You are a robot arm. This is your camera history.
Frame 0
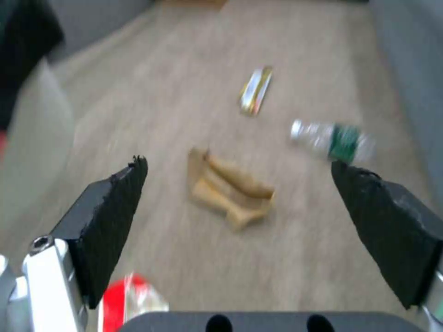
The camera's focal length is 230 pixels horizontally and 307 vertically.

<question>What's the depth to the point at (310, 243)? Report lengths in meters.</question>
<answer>0.413 m</answer>
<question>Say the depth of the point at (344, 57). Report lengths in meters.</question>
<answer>0.876 m</answer>
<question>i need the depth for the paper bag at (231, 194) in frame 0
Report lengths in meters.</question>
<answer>0.441 m</answer>
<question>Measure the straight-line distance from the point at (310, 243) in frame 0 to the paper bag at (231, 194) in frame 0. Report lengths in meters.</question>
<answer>0.161 m</answer>
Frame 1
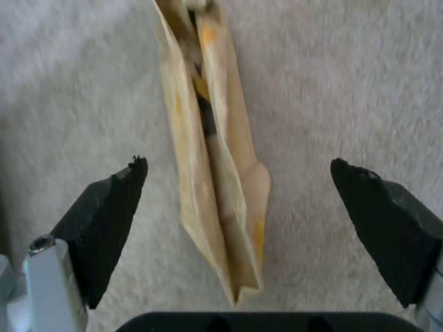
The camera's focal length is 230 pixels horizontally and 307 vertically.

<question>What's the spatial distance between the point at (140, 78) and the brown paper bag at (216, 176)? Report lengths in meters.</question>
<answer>0.124 m</answer>
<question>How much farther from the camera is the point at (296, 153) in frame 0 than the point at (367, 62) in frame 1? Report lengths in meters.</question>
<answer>0.361 m</answer>
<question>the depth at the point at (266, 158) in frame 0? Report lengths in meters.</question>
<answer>0.545 m</answer>
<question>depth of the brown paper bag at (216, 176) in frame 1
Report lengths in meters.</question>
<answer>0.168 m</answer>
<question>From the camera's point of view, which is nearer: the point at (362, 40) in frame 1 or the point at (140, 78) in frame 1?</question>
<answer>the point at (362, 40) in frame 1</answer>
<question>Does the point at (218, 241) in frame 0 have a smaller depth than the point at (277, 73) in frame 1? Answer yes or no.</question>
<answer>no</answer>
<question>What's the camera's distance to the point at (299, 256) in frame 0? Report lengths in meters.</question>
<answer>0.397 m</answer>
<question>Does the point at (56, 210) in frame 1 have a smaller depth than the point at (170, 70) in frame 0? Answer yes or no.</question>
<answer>yes</answer>
